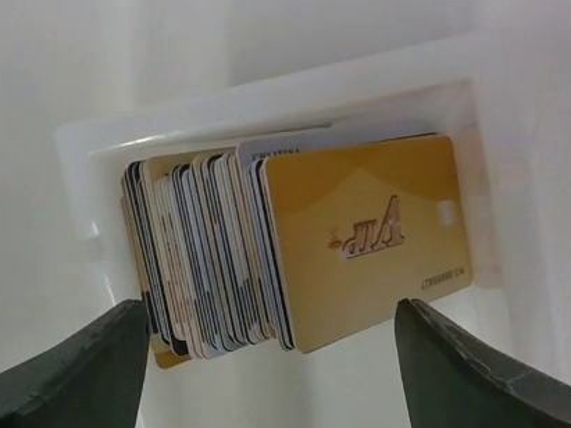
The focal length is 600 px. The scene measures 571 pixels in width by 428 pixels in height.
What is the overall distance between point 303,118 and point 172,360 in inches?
4.13

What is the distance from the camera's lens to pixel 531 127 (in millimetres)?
217

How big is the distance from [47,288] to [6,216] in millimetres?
36

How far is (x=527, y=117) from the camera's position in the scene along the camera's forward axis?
0.22 m

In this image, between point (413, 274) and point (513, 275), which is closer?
point (413, 274)

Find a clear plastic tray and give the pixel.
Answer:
[86, 163]

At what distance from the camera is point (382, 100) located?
225 mm

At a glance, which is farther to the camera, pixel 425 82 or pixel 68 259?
pixel 68 259

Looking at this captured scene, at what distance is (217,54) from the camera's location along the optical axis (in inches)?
9.24

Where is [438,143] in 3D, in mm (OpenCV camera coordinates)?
(53, -24, 212)

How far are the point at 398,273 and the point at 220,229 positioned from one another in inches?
2.41

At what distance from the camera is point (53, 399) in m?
0.09

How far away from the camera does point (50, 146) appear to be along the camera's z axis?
0.25 metres

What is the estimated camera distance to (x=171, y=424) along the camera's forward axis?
25.1 centimetres

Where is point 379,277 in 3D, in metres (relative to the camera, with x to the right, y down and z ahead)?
(0.029, 0.020, 0.187)

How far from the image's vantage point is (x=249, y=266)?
168 mm

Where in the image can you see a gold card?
[364, 234]

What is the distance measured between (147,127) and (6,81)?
0.07m

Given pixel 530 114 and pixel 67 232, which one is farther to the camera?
pixel 67 232
